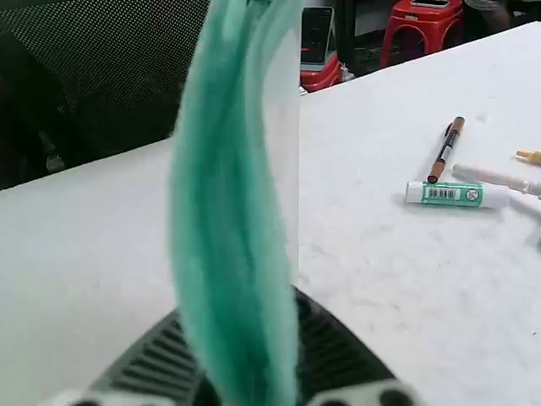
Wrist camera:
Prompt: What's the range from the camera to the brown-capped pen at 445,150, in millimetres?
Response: 357 mm

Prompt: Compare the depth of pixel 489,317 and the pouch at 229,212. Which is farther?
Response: pixel 489,317

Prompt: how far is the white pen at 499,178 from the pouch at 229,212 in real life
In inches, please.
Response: 12.5 in

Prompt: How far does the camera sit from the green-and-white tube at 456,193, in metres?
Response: 0.319 m

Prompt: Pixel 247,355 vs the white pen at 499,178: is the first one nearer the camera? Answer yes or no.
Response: yes

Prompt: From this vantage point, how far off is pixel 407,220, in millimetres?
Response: 320 mm

